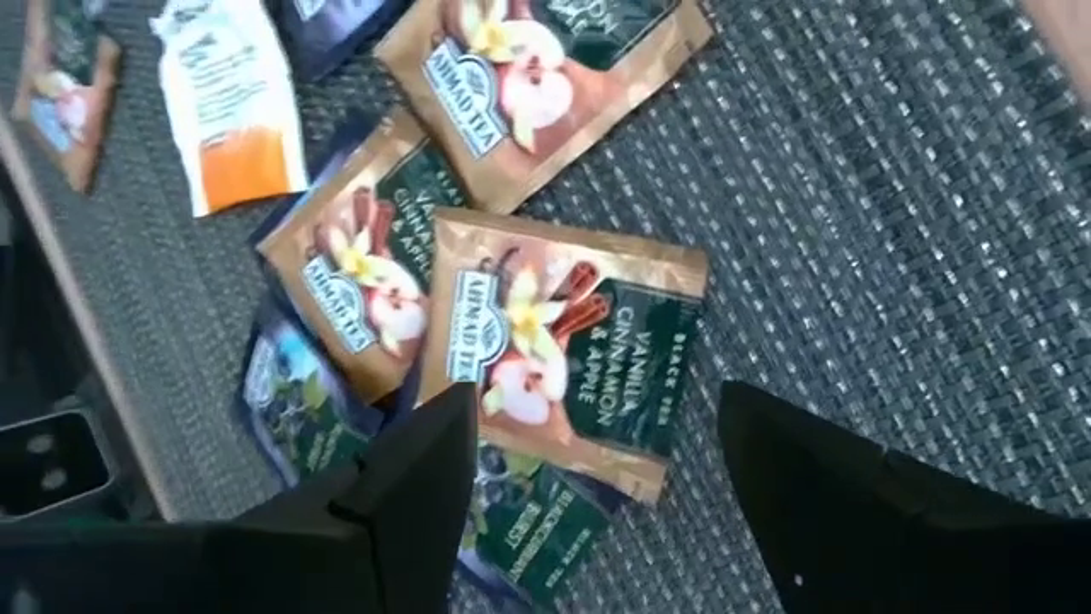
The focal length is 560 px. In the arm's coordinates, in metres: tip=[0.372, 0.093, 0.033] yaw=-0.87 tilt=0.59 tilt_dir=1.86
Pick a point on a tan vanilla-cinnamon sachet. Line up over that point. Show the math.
Tan vanilla-cinnamon sachet: pixel (571, 348)
Spot straight below the gripper: (673, 364)
Error right in the picture: about -0.028 m
Error up in the picture: about 0.003 m
Picture right, in the arm's axes = (cos(yaw), sin(yaw)) = (cos(-0.87), sin(-0.87)) = (0.645, -0.764)
Picture up, in the arm's axes = (-sin(yaw), cos(yaw)) = (0.764, 0.645)
Move = error right * picture right + error up * picture up = -0.028 * (0.645, -0.764) + 0.003 * (0.764, 0.645) = (-0.016, 0.023) m
Goal = tip + move = (0.372, 0.093) + (-0.016, 0.023) = (0.356, 0.116) m
Distance to move = sqrt((-0.016)^2 + 0.023^2) = 0.028 m
Lined up before the move (within 0.02 m)? 0.028 >= 0.02, so no
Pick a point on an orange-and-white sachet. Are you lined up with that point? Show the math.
Orange-and-white sachet: pixel (224, 103)
Spot straight below the gripper: (673, 364)
Error right in the picture: about -0.171 m
Error up in the picture: about 0.081 m
Picture right, in the arm's axes = (cos(yaw), sin(yaw)) = (cos(-0.87), sin(-0.87)) = (0.645, -0.764)
Picture up, in the arm's axes = (-sin(yaw), cos(yaw)) = (0.764, 0.645)
Move = error right * picture right + error up * picture up = -0.171 * (0.645, -0.764) + 0.081 * (0.764, 0.645) = (-0.048, 0.183) m
Goal = tip + move = (0.372, 0.093) + (-0.048, 0.183) = (0.324, 0.276) m
Distance to move = sqrt((-0.048)^2 + 0.183^2) = 0.189 m
Lined up (within 0.02 m)? 0.189 >= 0.02, so no
